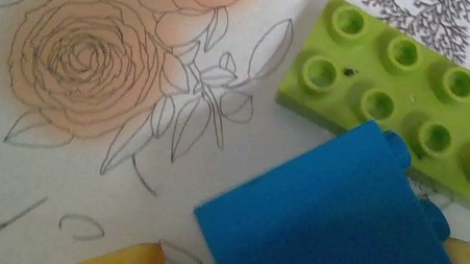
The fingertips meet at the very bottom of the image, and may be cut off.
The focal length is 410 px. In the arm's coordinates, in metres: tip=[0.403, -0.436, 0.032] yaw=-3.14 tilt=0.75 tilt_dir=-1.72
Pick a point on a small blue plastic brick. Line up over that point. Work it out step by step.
Small blue plastic brick: at (327, 239)
Going straight down, the gripper lands at: (293, 261)
Gap right in the picture ≈ 0.003 m
Gap up in the picture ≈ 0.005 m
Picture right, in the arm's axes = (cos(yaw), sin(yaw)) = (cos(-3.14), sin(-3.14)) = (-1.000, -0.002)
Picture up, in the arm's axes = (-sin(yaw), cos(yaw)) = (0.002, -1.000)
Move = gap right × picture right + gap up × picture up = 0.003 × (-1.000, -0.002) + 0.005 × (0.002, -1.000) = (-0.003, -0.005) m
Target = tip + move = (0.403, -0.436) + (-0.003, -0.005) = (0.400, -0.441) m
Distance to move = √((-0.003)² + (-0.005)²) = 0.006 m
Lined up to begin with (within 0.02 m)? 0.006 < 0.02, so yes
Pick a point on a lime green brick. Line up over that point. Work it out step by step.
Lime green brick: at (357, 72)
Going straight down, the gripper lands at: (293, 261)
Gap right in the picture ≈ 0.017 m
Gap up in the picture ≈ 0.046 m
Picture right, in the arm's axes = (cos(yaw), sin(yaw)) = (cos(-3.14), sin(-3.14)) = (-1.000, -0.002)
Picture up, in the arm's axes = (-sin(yaw), cos(yaw)) = (0.002, -1.000)
Move = gap right × picture right + gap up × picture up = 0.017 × (-1.000, -0.002) + 0.046 × (0.002, -1.000) = (-0.017, -0.046) m
Target = tip + move = (0.403, -0.436) + (-0.017, -0.046) = (0.386, -0.482) m
Distance to move = √((-0.017)² + (-0.046)²) = 0.049 m
Lined up to begin with (within 0.02 m)? 0.049 ≥ 0.02, so no
